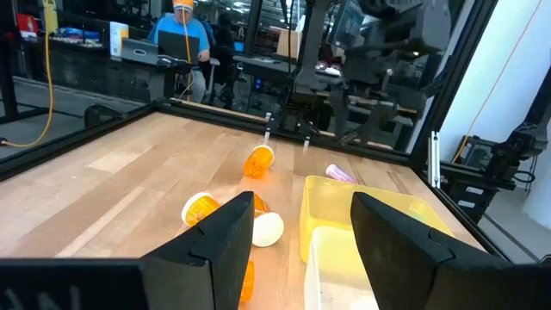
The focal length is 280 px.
Of the point at (x=122, y=48) and the point at (x=106, y=80), which one is farther from the camera?

point at (x=106, y=80)

From the camera's point of view, how much farther is the point at (x=405, y=151) than the point at (x=438, y=166) in centimeters? No need to be exact. Digits only.

17

How far into the scene is the point at (x=503, y=175), counting from the camera in centimeters? No need to be exact. Digits only.

80

How far away does the point at (x=254, y=187) sit from the point where this was shot in centimeters? No need to be exact. Digits only.

50

